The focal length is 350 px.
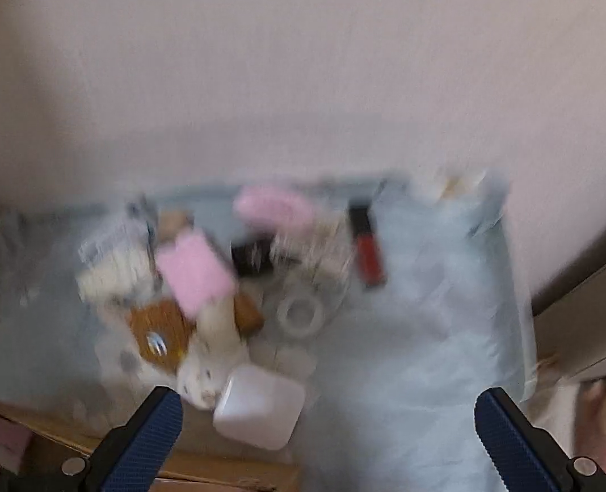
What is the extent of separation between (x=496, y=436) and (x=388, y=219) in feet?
0.844

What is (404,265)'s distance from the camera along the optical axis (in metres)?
0.300

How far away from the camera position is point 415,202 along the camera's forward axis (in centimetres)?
31.9

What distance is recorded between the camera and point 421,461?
0.755 ft

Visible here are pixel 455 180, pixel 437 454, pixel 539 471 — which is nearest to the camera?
pixel 539 471

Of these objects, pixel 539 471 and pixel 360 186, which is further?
pixel 360 186

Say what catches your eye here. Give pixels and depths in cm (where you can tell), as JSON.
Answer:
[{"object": "pale blue cloth", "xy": [413, 358], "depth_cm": 26.7}, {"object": "doll", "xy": [192, 341]}, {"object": "pink wall", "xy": [328, 46]}, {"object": "tape ring", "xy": [299, 314]}, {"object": "pink hair band", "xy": [271, 205]}, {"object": "pink roll", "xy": [194, 273]}]

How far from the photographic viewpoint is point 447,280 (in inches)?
11.09

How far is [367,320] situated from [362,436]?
0.101 m

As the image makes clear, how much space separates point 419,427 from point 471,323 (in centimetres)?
9.7

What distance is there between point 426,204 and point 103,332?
35.2 cm

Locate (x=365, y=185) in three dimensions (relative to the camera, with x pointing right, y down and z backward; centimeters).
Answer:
(6.1, -6.2, -34.3)

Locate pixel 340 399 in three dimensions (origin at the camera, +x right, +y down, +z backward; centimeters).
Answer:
(3.1, 12.9, -27.4)

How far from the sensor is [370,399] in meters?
0.266

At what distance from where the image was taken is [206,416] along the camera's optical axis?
0.877ft

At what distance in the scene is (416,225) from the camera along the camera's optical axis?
0.311m

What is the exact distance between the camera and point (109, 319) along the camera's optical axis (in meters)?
0.321

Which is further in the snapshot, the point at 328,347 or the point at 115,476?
the point at 328,347
